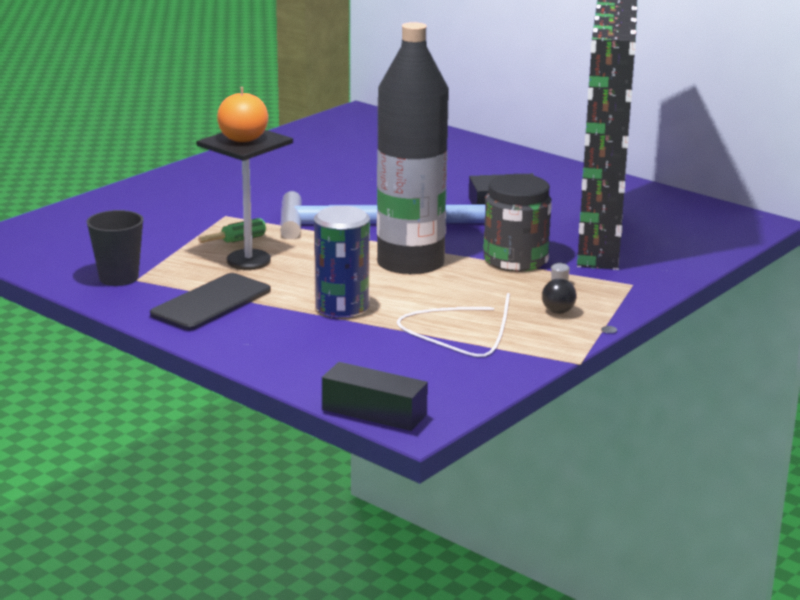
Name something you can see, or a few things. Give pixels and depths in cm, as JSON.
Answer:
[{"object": "jar", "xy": [517, 222], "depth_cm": 196.8}, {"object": "cup", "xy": [116, 245], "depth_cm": 191.7}]

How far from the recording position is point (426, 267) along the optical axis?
1.991 meters

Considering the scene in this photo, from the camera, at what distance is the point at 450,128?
252.2 cm

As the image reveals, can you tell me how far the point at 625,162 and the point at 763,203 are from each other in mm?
345

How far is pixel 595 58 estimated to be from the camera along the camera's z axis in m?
1.902

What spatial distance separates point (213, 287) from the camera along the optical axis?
6.326 feet

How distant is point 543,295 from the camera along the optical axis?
6.158ft

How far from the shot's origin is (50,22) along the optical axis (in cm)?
608.5

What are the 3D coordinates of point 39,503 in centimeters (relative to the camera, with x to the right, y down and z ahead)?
(-67.8, 38.3, 294.6)

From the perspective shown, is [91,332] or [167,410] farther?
[167,410]

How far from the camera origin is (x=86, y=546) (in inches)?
110.94

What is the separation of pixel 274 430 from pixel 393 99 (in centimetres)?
142.5

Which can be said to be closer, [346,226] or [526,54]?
[346,226]

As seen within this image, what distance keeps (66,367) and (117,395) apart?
0.603ft

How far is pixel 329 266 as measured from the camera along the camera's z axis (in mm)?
1841

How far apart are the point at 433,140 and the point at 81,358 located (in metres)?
1.768

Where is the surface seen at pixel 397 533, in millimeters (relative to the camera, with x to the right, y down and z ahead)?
(-5, 428, 2868)

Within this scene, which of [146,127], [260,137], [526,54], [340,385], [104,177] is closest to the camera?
[340,385]
